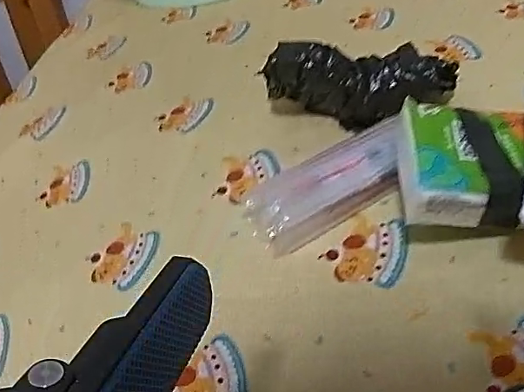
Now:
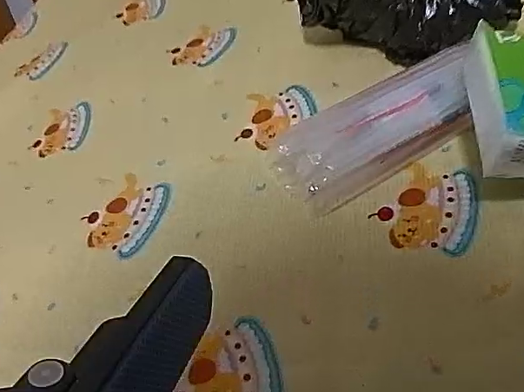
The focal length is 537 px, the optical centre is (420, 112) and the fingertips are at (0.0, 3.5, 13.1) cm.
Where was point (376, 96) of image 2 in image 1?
[327, 159]
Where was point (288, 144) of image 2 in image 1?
[254, 199]
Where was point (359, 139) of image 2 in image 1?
[311, 194]
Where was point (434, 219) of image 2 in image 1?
[371, 259]
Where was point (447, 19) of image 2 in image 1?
[389, 92]
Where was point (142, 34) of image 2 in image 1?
[131, 101]
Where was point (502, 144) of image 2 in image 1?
[418, 198]
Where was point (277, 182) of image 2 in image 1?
[246, 230]
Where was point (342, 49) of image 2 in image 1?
[303, 118]
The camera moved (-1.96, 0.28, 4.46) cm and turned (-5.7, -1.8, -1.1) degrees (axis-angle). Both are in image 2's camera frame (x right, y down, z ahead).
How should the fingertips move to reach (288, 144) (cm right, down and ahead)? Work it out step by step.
Match in image 1: (254, 199)
Lens distortion: too large to triangulate
Depth ≈ 19.2 cm
Right of the camera = (x - centre x) × depth / focal length = (288 - 420) × 19.2 / 537 = -4.7 cm
Down from the camera = (y - centre y) × depth / focal length = (144 - 112) × 19.2 / 537 = 1.1 cm
From the fingertips = (right, down, depth) - fingertips = (-4.7, 1.1, 19.2) - (0.0, 3.5, 13.1) = (-4.7, -2.4, 6.1) cm
If I closed now, would that point be between the fingertips? no
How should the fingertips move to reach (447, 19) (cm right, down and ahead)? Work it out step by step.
Match in image 1: (389, 92)
Lens distortion: small
Without the rotation = (389, 92) rotated by (5.7, 1.8, 1.1) degrees = (407, 38)
Disparity in x = 407 - 447 = -40 px
Pixels from centre = 407 - 420 = -13 px
Depth = (focal length × move right - pixels from centre × move ahead) / disparity = (537 × (-1.96) - (-13) × 4.46) / (-40) = (-1052.52 - (-57.98)) / (-40) = -994.54 / (-40) = 24.9 cm
Right of the camera = (x - centre x) × depth / focal length = (447 - 420) × 24.9 / 537 = 1.3 cm
Down from the camera = (y - centre y) × depth / focal length = (19 - 112) × 24.9 / 537 = -4.3 cm
From the fingertips = (right, down, depth) - fingertips = (1.3, -4.3, 24.9) - (0.0, 3.5, 13.1) = (1.3, -7.8, 11.8) cm
If I closed now, would that point be between the fingertips? no
